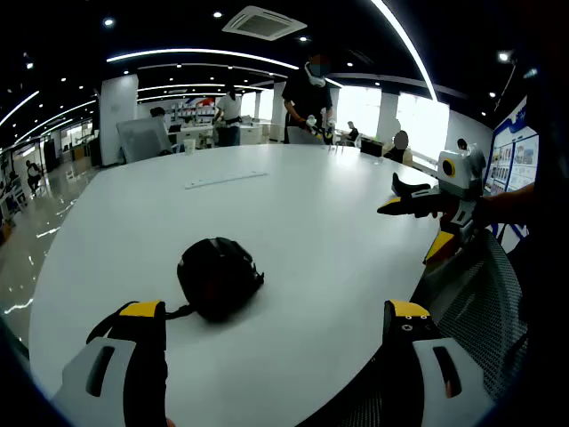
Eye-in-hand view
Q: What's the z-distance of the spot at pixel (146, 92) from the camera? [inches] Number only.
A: 160.8
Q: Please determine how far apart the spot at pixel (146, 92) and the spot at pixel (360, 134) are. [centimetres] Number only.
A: 718.2
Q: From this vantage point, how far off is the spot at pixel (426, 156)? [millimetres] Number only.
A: 3783
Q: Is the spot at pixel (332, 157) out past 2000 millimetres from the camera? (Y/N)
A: N.
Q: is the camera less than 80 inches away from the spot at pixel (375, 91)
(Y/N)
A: N.
